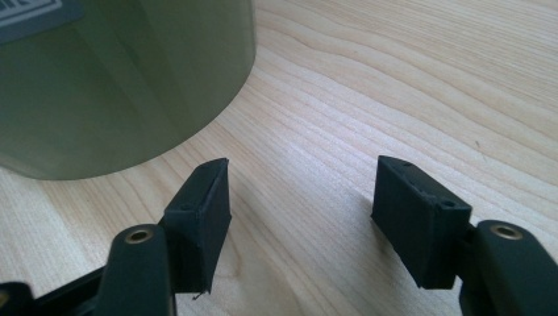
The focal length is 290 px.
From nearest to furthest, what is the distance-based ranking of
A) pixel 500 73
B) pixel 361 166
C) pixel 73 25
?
pixel 73 25 < pixel 361 166 < pixel 500 73

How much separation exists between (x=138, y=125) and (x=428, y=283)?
111 millimetres

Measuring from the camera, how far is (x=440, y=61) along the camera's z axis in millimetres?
146

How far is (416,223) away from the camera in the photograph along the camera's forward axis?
0.070 m

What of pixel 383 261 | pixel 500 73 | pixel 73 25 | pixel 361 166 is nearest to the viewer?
pixel 73 25

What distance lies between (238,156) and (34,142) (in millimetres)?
75

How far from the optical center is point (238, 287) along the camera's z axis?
98mm

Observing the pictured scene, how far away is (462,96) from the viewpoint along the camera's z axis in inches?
5.23

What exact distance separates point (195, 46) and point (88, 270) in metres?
0.090

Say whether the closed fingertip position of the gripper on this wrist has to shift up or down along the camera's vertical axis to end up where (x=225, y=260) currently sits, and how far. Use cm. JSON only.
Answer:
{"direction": "down", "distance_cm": 3.0}

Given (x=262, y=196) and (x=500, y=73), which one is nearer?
(x=262, y=196)

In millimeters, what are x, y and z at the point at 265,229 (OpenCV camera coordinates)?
(-5, 27, 108)

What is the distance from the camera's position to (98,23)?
0.069m

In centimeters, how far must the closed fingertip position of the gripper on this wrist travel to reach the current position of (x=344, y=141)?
2.8

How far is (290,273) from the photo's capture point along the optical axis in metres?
0.099

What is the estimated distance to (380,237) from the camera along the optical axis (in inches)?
4.04

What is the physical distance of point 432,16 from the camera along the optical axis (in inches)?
6.56

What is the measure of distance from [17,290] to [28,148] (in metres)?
0.074

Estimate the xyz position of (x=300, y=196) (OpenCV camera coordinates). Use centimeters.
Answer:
(0.9, 1.5, 11.4)

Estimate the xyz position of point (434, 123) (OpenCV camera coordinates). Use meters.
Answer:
(0.069, -0.015, 0.126)

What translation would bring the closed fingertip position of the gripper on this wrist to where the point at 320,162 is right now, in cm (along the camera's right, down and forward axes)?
(0.9, -0.5, 0.9)

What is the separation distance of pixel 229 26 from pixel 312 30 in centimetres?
6.8

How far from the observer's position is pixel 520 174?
4.35 inches

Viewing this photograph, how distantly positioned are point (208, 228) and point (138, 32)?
0.182 feet

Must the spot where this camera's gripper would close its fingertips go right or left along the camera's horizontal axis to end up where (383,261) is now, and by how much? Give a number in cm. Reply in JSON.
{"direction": "right", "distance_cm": 2.7}

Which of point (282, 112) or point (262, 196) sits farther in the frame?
point (282, 112)
